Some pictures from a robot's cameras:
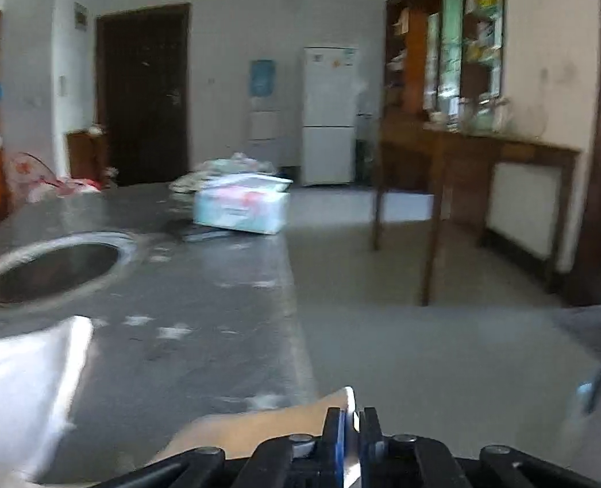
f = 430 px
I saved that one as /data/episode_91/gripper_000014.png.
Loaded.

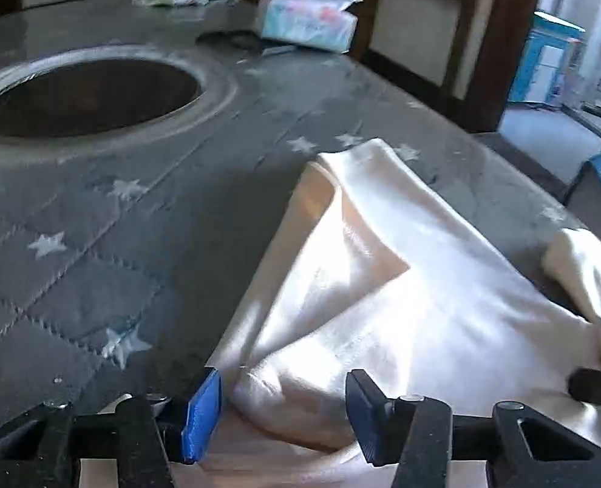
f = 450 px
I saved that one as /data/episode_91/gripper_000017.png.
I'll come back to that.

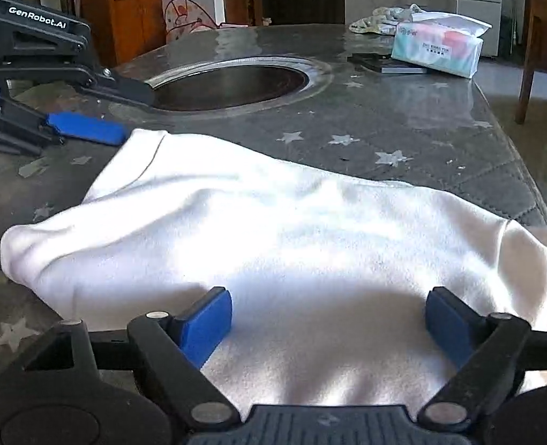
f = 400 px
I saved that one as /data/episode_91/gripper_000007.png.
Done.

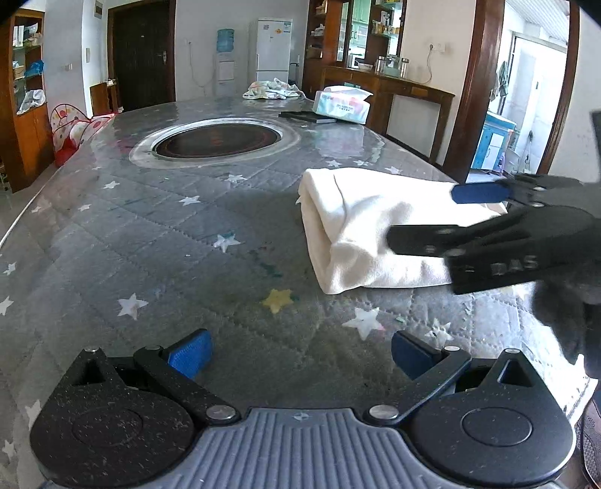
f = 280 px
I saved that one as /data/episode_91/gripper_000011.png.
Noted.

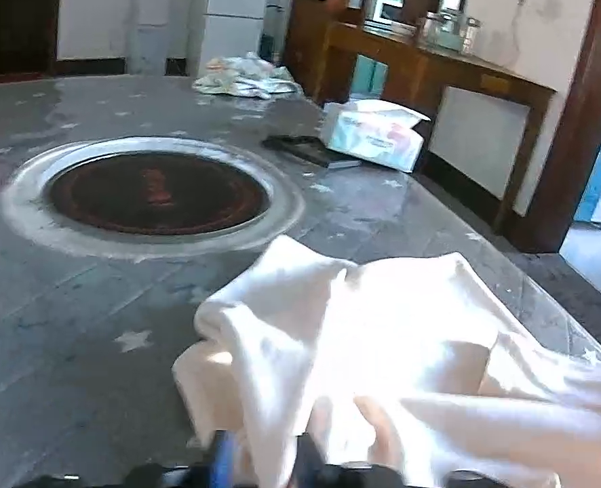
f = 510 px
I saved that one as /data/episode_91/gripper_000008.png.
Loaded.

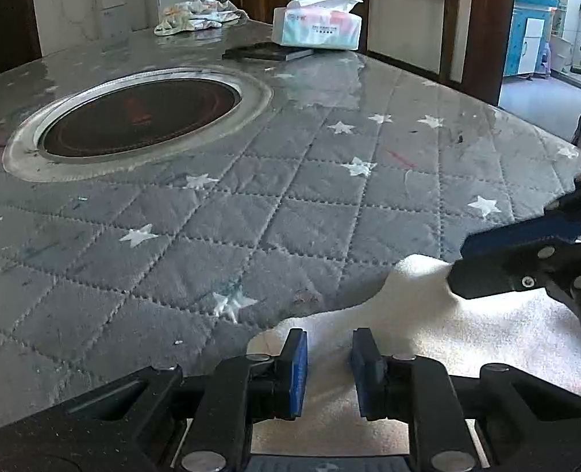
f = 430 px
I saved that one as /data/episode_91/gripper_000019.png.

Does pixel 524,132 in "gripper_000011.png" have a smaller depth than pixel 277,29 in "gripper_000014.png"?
yes
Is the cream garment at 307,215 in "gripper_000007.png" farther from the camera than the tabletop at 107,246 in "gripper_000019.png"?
no
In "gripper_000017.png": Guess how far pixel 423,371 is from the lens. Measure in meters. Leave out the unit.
0.19
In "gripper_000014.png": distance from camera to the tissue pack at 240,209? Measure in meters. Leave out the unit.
0.63
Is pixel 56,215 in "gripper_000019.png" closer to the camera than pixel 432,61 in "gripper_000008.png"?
yes
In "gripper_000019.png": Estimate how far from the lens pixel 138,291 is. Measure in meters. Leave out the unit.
0.22
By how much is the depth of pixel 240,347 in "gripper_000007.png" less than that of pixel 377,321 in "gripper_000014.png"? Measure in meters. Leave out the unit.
1.59
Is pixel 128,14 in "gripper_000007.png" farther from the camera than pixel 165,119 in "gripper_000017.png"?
yes
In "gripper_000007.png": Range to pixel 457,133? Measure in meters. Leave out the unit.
0.33
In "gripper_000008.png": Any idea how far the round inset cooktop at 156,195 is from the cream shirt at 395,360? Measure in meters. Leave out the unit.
0.32
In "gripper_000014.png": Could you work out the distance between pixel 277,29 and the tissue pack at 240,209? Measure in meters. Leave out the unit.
4.09
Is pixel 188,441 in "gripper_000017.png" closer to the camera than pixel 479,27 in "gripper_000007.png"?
yes
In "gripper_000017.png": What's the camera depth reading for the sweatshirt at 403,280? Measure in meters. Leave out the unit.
0.21
